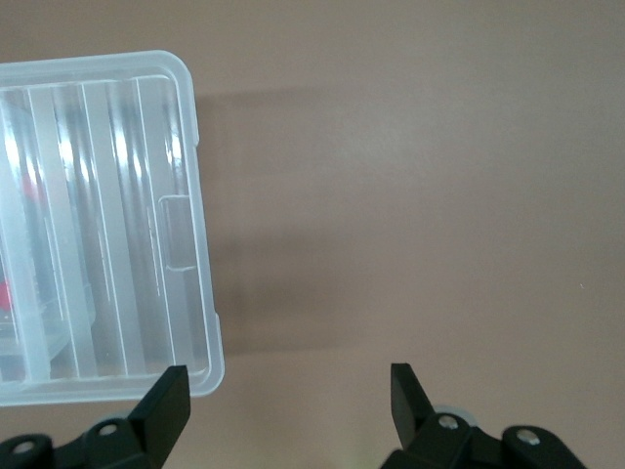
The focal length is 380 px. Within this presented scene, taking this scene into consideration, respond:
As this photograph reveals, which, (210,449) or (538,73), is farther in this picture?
(210,449)

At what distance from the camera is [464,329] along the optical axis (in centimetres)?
61.7

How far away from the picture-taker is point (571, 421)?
63.3cm

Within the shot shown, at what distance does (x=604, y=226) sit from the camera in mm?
587

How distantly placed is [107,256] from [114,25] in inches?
13.86

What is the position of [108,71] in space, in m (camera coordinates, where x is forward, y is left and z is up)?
(0.410, 0.226, 0.180)

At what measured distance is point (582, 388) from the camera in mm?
625

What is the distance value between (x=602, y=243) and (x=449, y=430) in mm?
642

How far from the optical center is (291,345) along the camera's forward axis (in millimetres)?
630

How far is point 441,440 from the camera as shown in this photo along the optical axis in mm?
99

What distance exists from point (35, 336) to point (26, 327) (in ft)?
0.050

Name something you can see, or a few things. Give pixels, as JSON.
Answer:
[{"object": "clear lid", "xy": [108, 226]}]

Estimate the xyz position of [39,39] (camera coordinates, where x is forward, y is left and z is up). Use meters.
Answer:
(0.572, 0.420, 0.300)

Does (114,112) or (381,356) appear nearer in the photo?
(114,112)

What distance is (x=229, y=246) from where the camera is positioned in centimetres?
61.4

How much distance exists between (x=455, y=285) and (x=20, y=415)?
774 millimetres

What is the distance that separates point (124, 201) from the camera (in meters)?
0.490

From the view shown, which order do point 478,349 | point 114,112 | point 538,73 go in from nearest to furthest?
point 114,112 < point 538,73 < point 478,349
